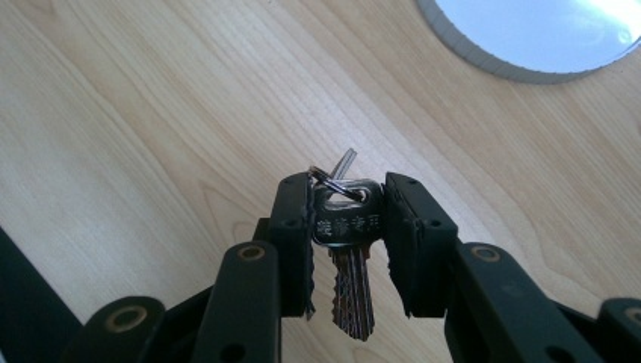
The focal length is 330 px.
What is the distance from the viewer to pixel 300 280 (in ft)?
0.238

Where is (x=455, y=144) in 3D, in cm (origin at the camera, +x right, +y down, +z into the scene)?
(8.4, -2.3, 20.4)

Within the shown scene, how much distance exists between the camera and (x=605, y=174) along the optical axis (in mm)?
207

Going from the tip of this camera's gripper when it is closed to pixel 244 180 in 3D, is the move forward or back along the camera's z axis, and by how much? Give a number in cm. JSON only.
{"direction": "forward", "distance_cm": 8.2}

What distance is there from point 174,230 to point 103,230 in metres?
0.040

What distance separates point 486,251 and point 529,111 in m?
0.181

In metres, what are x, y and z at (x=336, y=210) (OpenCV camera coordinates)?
(0.004, 0.008, 0.085)

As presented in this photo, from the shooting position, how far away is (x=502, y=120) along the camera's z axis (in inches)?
8.15

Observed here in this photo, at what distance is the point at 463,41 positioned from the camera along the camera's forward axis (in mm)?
200

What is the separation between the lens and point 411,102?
20.5 cm

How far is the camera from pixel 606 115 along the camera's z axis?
0.693 ft

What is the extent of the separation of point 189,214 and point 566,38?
0.254 m

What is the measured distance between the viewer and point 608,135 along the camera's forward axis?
0.210m

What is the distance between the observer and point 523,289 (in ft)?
0.190

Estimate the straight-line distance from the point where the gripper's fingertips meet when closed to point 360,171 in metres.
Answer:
0.089

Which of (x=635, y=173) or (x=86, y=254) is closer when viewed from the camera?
(x=86, y=254)

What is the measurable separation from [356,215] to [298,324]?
5.00 inches

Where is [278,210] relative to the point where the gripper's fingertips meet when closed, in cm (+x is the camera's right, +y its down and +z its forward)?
(-1.9, 0.1, -3.4)

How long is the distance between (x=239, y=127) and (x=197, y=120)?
2.6cm

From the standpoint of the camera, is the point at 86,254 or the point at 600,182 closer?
the point at 86,254

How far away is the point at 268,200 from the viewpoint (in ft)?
0.637

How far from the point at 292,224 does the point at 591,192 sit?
22.2 centimetres

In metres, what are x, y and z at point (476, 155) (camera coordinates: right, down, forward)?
(0.098, -0.016, 0.204)

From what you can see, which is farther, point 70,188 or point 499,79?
point 499,79

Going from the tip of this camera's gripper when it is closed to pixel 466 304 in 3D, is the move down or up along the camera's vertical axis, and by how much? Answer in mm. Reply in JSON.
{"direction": "down", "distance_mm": 18}
